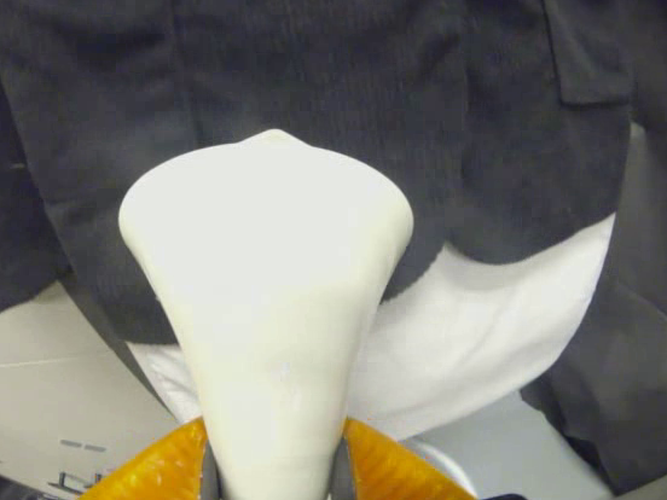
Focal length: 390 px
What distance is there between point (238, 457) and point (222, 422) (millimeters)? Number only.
13

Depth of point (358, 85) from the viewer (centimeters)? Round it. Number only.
13

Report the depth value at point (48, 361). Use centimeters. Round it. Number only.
23

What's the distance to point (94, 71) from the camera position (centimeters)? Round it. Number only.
11

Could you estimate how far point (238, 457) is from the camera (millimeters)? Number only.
93

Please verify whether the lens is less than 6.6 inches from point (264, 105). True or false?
true

